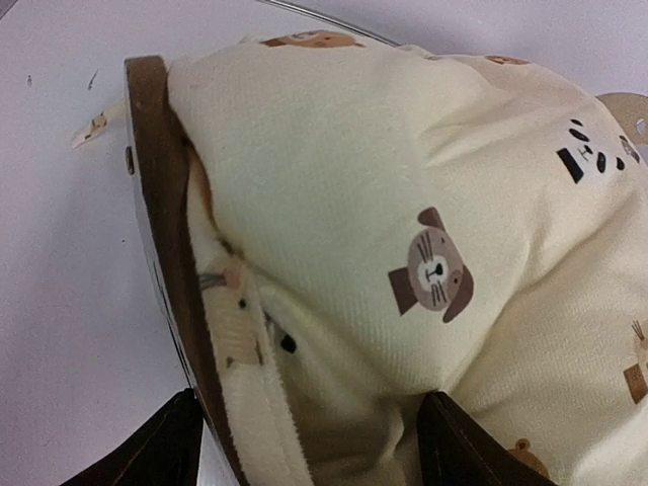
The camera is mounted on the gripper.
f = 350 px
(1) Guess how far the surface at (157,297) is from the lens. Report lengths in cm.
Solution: Its depth is about 20.3 cm.
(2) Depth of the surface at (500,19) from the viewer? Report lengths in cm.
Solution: I'd estimate 40.5 cm.
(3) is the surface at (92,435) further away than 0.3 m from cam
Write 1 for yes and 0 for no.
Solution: 0
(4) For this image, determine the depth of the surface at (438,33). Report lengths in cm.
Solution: Depth: 45.0 cm.
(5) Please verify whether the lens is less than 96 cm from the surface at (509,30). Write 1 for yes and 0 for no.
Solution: 1
